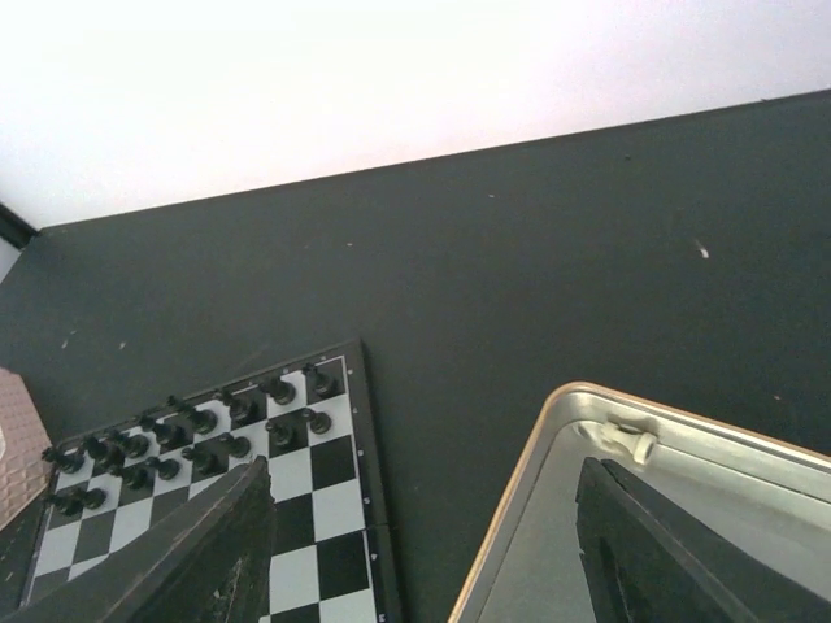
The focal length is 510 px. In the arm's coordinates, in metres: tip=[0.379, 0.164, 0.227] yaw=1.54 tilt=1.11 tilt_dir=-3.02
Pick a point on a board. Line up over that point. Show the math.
Board: pixel (333, 570)
Going straight down, the gripper lands at: (546, 612)
Gap right in the picture ~ -0.118 m
Gap up in the picture ~ 0.022 m
Picture right, in the arm's axes = (cos(yaw), sin(yaw)) = (cos(1.54), sin(1.54)) = (0.031, 1.000)
Picture up, in the arm's axes = (-sin(yaw), cos(yaw)) = (-1.000, 0.031)
Move = gap right * picture right + gap up * picture up = -0.118 * (0.031, 1.000) + 0.022 * (-1.000, 0.031) = (-0.026, -0.117) m
Target = tip + move = (0.379, 0.164) + (-0.026, -0.117) = (0.353, 0.047) m
Length of the move = sqrt((-0.026)**2 + (-0.117)**2) = 0.120 m
Already lined up (within 0.02 m)? 0.120 >= 0.02, so no
